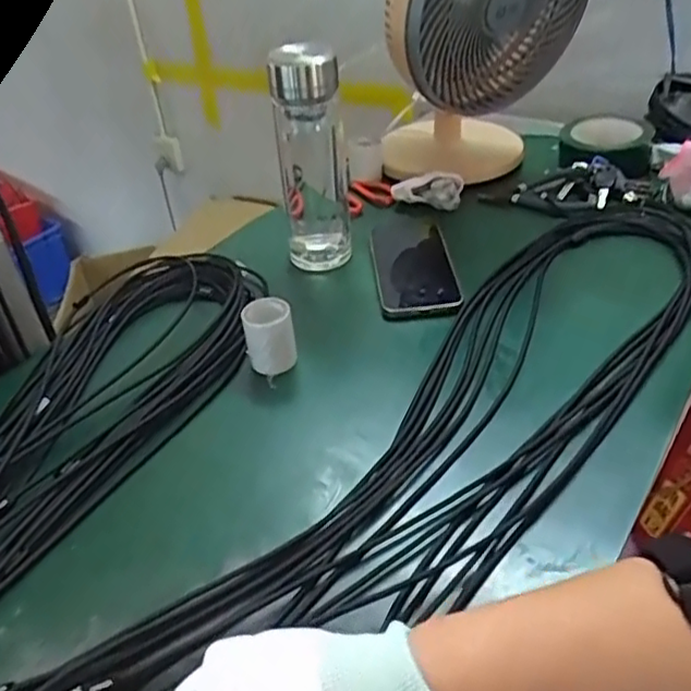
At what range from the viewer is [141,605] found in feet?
1.339

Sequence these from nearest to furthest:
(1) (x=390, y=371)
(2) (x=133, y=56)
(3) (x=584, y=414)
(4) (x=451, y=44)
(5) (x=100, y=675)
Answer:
1. (5) (x=100, y=675)
2. (3) (x=584, y=414)
3. (1) (x=390, y=371)
4. (4) (x=451, y=44)
5. (2) (x=133, y=56)

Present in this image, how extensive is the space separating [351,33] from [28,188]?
4.289 ft

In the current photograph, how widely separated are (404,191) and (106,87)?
4.259 feet

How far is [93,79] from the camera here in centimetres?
178.0

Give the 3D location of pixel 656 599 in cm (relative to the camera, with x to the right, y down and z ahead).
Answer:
(13.4, 11.0, 29.6)

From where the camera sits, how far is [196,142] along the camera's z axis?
5.602ft

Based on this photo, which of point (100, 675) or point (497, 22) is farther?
point (497, 22)

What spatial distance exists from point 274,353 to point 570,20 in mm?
541

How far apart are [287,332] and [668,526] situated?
469 millimetres

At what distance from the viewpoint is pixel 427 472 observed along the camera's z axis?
47.6 cm

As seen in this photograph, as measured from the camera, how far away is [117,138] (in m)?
1.841

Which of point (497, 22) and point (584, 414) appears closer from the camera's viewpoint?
point (584, 414)

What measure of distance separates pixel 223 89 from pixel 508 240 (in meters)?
1.027

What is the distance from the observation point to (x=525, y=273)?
0.659m

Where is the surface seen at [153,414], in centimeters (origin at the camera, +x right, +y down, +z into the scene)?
(-15.1, 5.4, 53.7)

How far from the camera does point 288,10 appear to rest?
4.474 ft

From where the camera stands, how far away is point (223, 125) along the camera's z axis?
1.616m

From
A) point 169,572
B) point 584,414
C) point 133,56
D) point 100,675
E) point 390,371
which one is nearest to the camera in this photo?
point 100,675

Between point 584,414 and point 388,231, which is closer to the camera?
point 584,414

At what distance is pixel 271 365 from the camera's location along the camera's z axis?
1.839 ft

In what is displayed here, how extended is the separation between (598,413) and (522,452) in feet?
0.224

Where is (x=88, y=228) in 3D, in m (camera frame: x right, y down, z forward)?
(-0.775, -0.354, 2.068)
